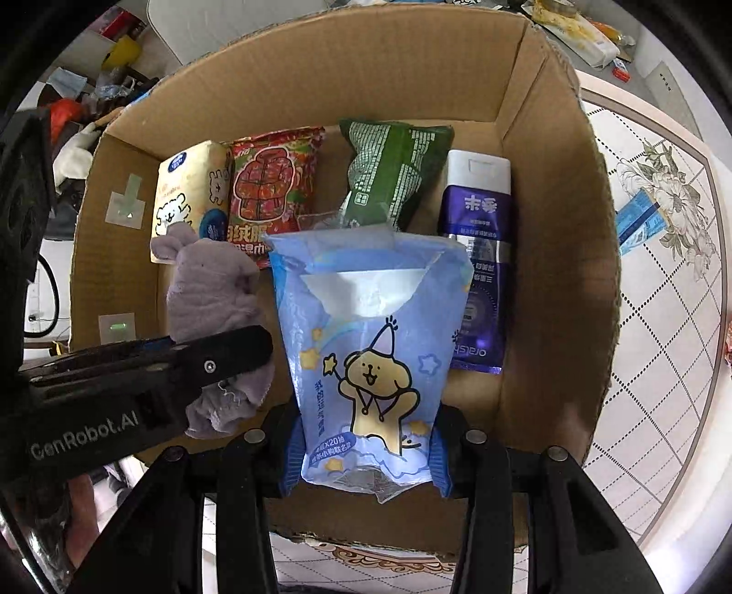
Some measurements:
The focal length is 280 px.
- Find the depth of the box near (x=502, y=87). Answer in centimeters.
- 12.1 centimeters
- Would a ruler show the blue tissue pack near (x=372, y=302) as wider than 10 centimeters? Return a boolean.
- false
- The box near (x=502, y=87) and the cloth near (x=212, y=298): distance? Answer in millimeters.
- 206 millimeters
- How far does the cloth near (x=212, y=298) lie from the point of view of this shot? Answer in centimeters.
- 10.9 centimeters
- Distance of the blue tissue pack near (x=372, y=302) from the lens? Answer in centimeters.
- 7.9 centimeters
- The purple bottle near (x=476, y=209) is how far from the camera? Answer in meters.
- 0.147 meters
